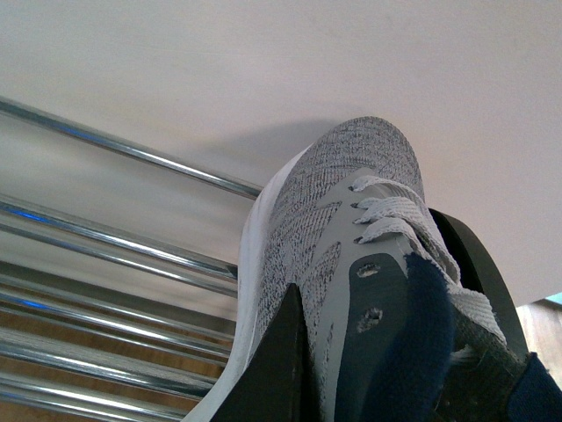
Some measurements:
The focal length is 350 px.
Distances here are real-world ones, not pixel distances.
Kindly provide the distance between the spot at [117, 70] and the spot at [392, 274]. Reply in plain English.
Looks like 213 millimetres.
What's the camera depth reading for the spot at [497, 27]? Reply in plain English.
Approximately 173 millimetres.
If I'm looking through this camera, how far away is the spot at [236, 34]? Reply in plain English.
It's 189 millimetres away.
Is the spot at [381, 309] at less than 36 millimetres from the camera? Return a boolean.
False
Which has the larger distance to the camera, the spot at [117, 70] or the spot at [392, 274]? Reply in plain English.
The spot at [117, 70] is further.
Checking: how far is the spot at [537, 70] from my camera right now? Reply in plain English.
The spot at [537, 70] sits about 188 millimetres away.
Depth to the spot at [548, 107], please. Reply in plain English.
Close to 205 millimetres.
